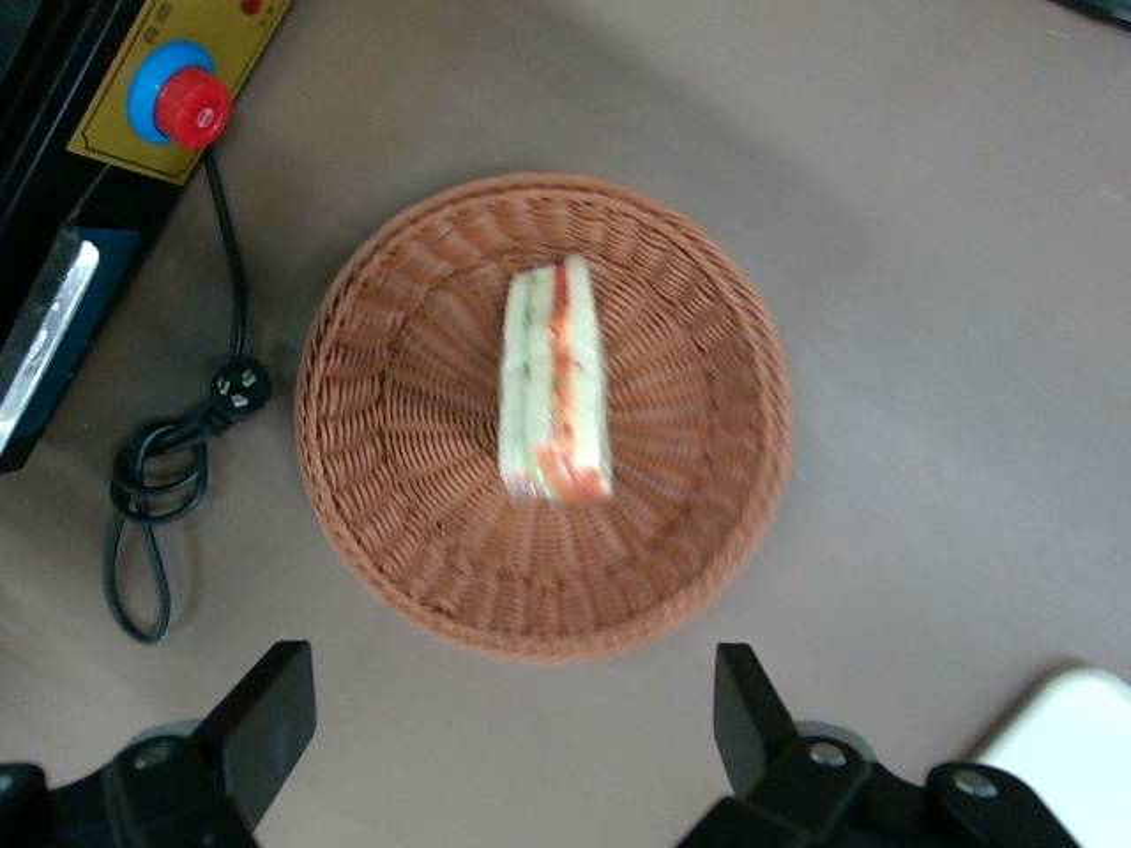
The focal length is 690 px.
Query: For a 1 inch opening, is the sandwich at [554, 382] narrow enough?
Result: No
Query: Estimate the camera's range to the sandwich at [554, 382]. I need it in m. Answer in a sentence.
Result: The range from the camera to the sandwich at [554, 382] is 0.351 metres.
